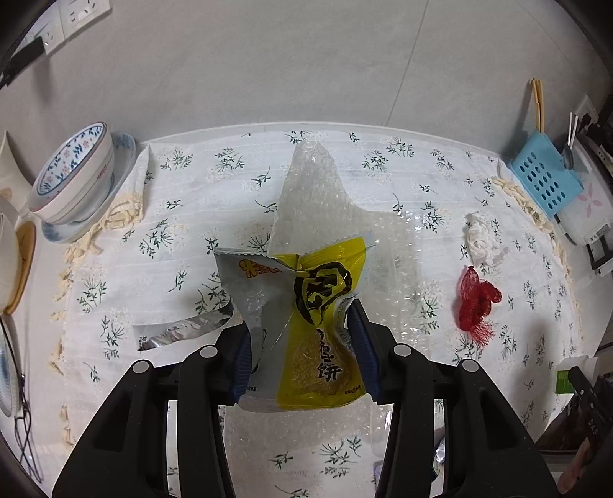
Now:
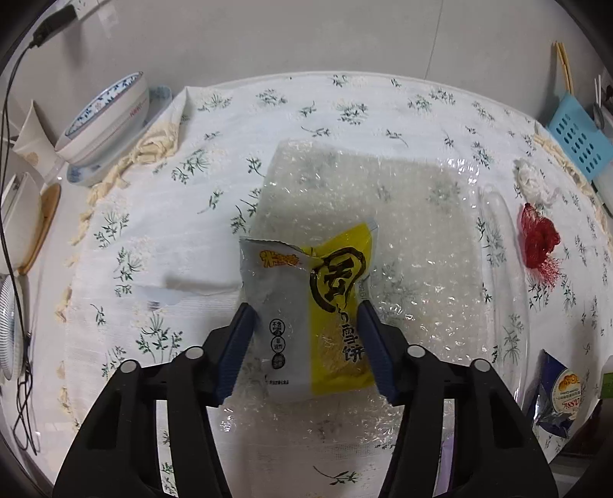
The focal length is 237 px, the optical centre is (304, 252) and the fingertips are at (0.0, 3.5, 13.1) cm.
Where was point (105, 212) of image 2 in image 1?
[84, 278]
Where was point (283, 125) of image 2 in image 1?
[238, 196]
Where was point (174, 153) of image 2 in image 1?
[140, 220]
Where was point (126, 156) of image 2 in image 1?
[96, 222]
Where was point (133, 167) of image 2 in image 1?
[103, 232]
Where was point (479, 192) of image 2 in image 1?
[421, 261]
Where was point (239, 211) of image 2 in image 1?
[201, 295]
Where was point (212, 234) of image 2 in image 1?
[181, 315]
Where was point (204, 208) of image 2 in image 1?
[171, 288]
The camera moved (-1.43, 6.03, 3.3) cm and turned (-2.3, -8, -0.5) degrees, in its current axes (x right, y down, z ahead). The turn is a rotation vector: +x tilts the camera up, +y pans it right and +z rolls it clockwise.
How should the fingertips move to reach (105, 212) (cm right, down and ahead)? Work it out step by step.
Match in image 1: (84, 278)
Lens distortion: too large to triangulate
Depth ≈ 18.3 cm
Right of the camera ≈ -21.2 cm
Down from the camera ≈ -4.2 cm
Offset = (right, down, depth) - fingertips = (-21.2, -4.2, 18.3) - (0.0, 3.5, 13.1) = (-21.2, -7.7, 5.2) cm
Would closing now pinch that exact spot? no
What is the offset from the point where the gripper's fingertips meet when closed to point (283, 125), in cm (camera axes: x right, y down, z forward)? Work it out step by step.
Match in image 1: (238, 196)
Lens distortion: too large to triangulate
Depth ≈ 21.8 cm
Right of the camera ≈ -2.2 cm
Down from the camera ≈ -13.1 cm
Offset = (right, down, depth) - fingertips = (-2.2, -13.1, 21.8) - (0.0, 3.5, 13.1) = (-2.2, -16.6, 8.7) cm
Would closing now pinch that exact spot? no
